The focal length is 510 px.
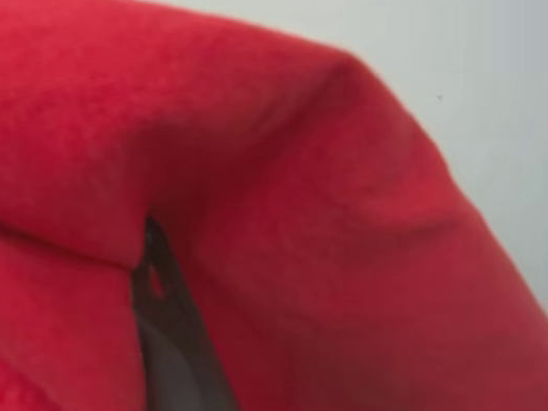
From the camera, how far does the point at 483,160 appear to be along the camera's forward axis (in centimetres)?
47.4

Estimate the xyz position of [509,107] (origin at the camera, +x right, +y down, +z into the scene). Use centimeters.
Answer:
(17.6, -7.5, 44.3)

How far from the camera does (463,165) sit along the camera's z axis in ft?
1.585

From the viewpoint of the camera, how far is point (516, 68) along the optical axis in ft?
1.398

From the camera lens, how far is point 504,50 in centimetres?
42.3

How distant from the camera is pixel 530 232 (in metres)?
0.486

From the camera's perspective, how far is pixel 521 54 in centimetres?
42.0

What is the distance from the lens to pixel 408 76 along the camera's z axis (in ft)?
1.526

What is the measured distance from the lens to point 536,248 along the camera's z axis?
490mm

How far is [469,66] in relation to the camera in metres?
0.440
